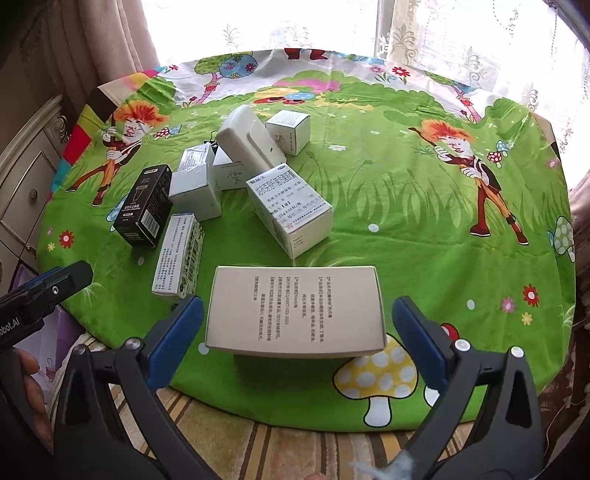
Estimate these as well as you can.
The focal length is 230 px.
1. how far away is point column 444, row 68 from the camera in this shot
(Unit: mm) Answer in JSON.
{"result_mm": 377}
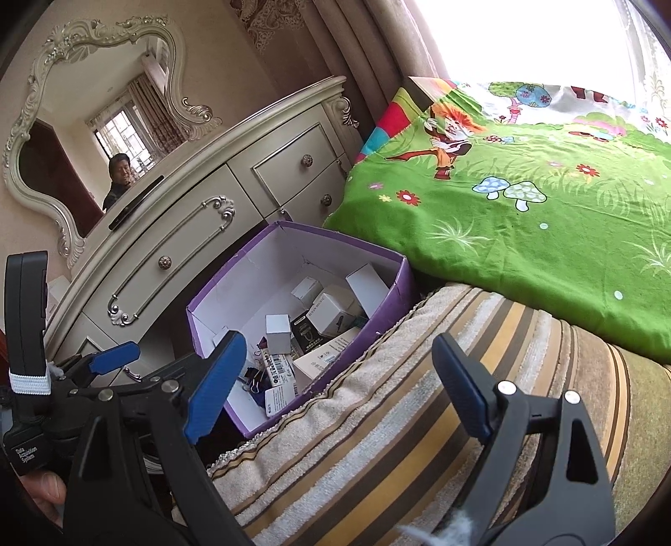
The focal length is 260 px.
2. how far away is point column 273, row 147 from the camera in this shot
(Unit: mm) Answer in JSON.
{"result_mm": 488}
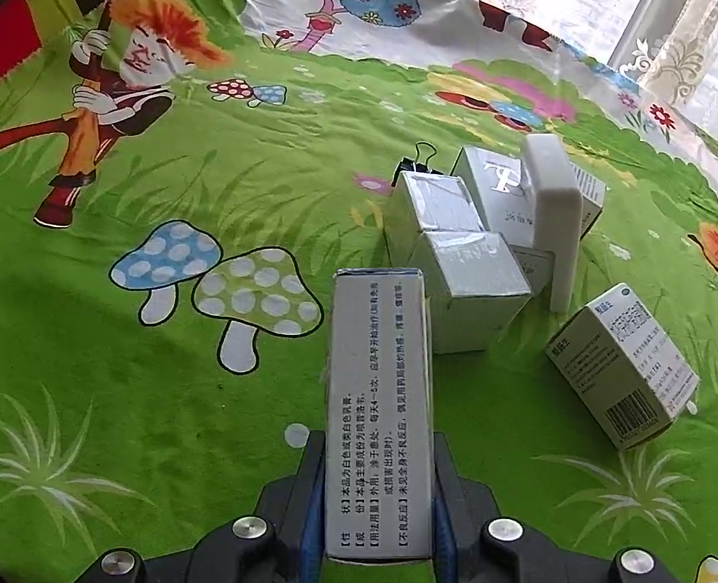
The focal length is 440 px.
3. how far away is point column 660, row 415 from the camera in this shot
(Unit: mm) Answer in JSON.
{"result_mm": 155}
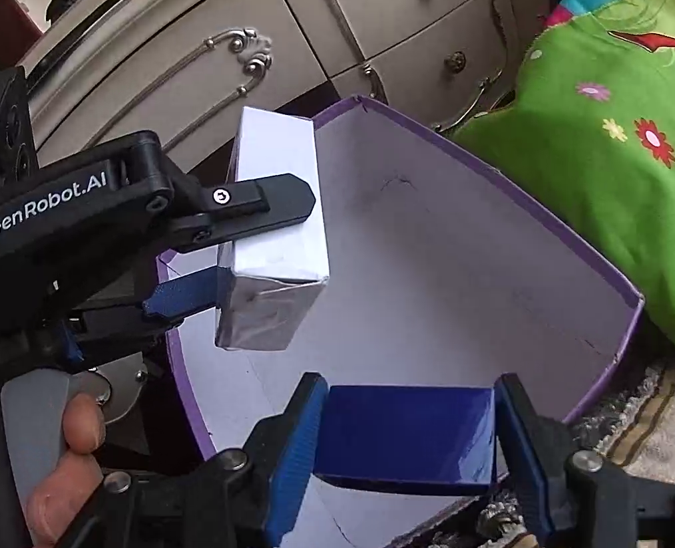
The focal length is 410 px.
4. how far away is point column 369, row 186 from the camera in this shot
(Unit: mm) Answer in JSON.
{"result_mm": 418}
